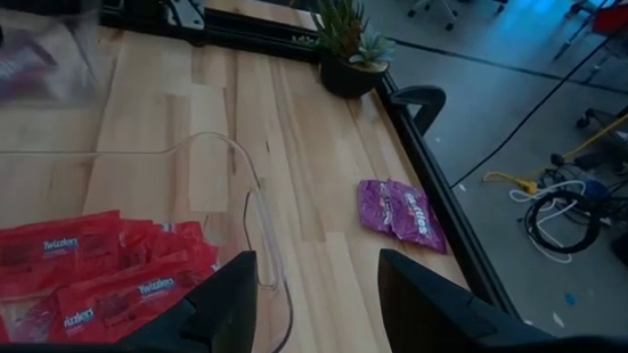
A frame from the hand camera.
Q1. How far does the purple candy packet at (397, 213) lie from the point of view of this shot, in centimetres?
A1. 41.6 cm

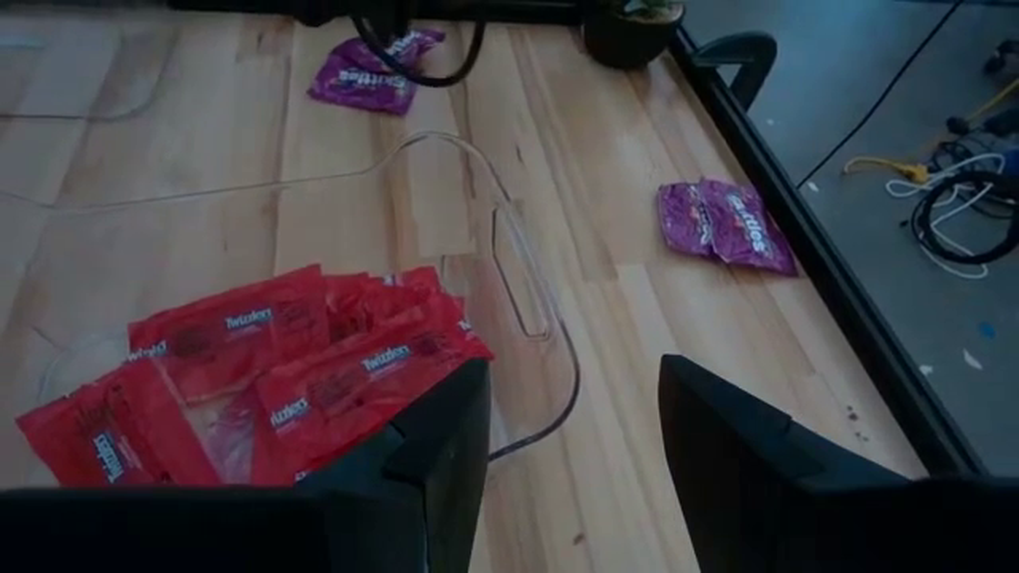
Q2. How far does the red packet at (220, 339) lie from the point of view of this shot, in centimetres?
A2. 28.1 cm

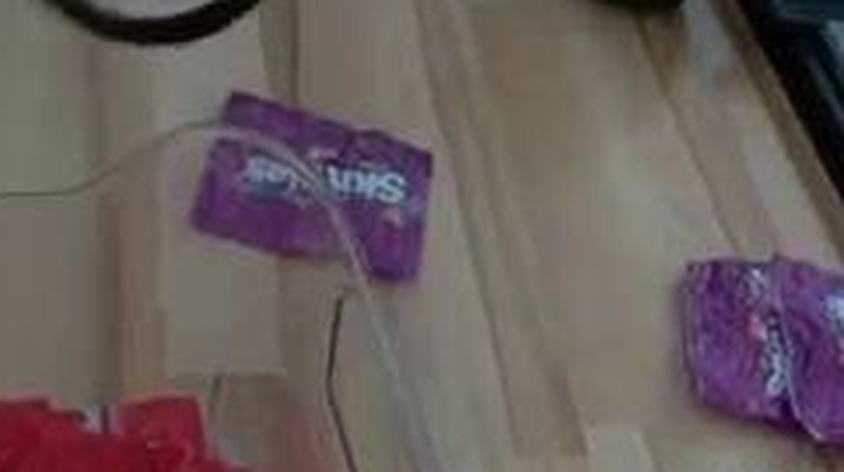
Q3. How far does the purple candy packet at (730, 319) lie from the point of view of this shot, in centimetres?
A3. 42.4 cm

